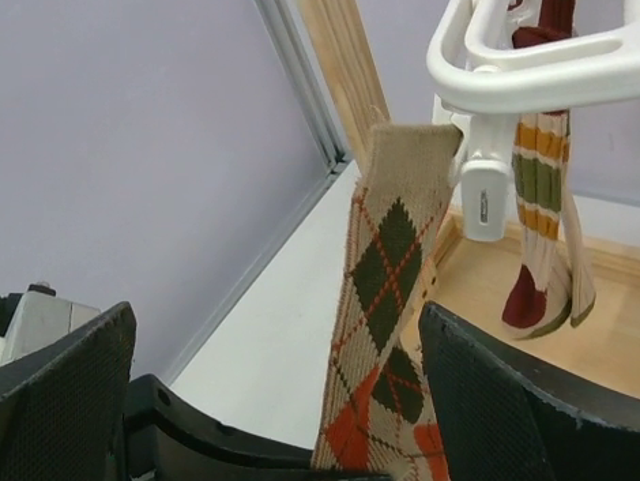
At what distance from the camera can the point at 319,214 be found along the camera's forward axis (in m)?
0.857

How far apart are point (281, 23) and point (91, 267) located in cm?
44.2

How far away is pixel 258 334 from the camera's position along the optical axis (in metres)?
0.738

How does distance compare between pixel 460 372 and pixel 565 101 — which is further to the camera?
pixel 565 101

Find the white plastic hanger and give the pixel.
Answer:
[556,63]

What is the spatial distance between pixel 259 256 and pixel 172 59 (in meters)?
0.336

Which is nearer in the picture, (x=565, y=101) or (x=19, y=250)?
(x=565, y=101)

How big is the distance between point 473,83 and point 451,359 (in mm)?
85

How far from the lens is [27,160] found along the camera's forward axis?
0.573 metres

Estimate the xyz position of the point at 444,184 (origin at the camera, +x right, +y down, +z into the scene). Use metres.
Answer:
(0.046, -0.021, 0.201)

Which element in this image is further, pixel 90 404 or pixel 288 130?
pixel 288 130

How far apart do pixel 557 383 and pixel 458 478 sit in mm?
42

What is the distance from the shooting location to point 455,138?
19.5 centimetres

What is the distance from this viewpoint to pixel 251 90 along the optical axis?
0.797 m

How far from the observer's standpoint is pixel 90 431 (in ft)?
0.364

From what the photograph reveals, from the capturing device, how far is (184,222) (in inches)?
30.06

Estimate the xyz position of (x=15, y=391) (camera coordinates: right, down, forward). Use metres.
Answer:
(-0.049, 0.024, 0.082)

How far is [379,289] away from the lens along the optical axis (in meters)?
0.206
